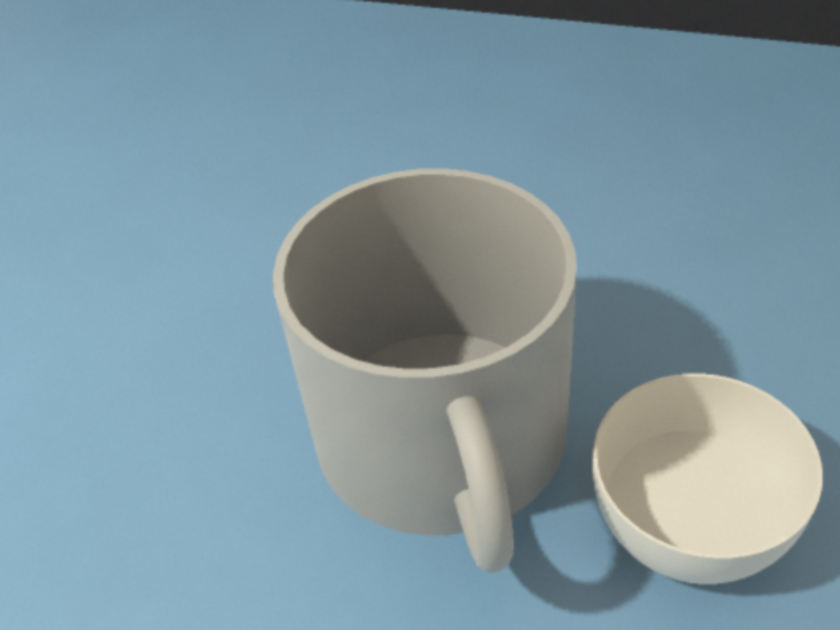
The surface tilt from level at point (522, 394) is 90°.
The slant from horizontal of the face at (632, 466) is 0°.
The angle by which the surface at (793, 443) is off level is 84°.
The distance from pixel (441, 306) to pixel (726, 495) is 12 centimeters.
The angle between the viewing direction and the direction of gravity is 44°.
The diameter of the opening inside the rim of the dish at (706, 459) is 7 centimeters.
